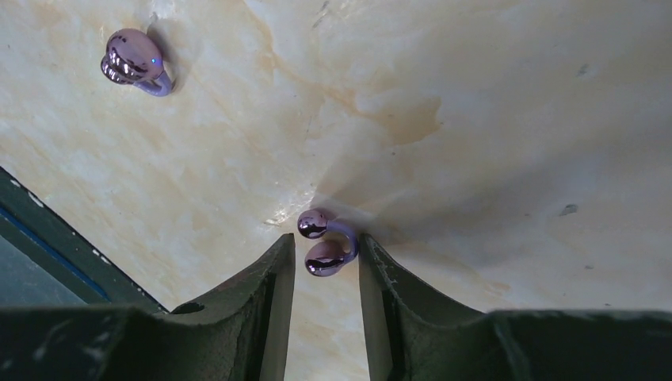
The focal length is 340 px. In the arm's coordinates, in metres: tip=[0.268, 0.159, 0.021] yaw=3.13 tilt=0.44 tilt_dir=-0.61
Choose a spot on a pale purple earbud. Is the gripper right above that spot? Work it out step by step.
Pale purple earbud: pixel (131, 63)
Spot straight below the gripper: (327, 240)
Error right in the image ≈ -0.075 m
Error up in the image ≈ 0.069 m
Image right, in the arm's axes = (cos(yaw), sin(yaw)) = (cos(3.13), sin(3.13)) = (-1.000, 0.012)
Image up, in the arm's axes = (-sin(yaw), cos(yaw)) = (-0.012, -1.000)
Move = error right · image right + error up · image up = -0.075 · (-1.000, 0.012) + 0.069 · (-0.012, -1.000) = (0.074, -0.070) m
Goal = tip + move = (0.268, 0.159) + (0.074, -0.070) = (0.342, 0.089) m
Length of the move = √(0.074² + (-0.070)²) = 0.102 m
Lined up (within 0.02 m)? 0.102 ≥ 0.02, so no
